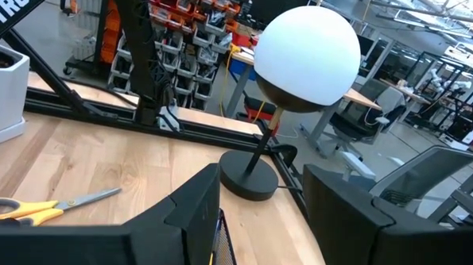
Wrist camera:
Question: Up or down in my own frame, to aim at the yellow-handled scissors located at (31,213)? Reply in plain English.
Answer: The answer is down.

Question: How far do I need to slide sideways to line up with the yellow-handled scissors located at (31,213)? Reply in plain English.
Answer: It comes to 294 millimeters left.

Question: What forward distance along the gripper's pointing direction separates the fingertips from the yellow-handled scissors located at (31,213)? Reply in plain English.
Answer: About 192 millimeters along the axis.

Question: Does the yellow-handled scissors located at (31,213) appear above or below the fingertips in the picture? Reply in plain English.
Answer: The yellow-handled scissors located at (31,213) appears below the fingertips in the picture.

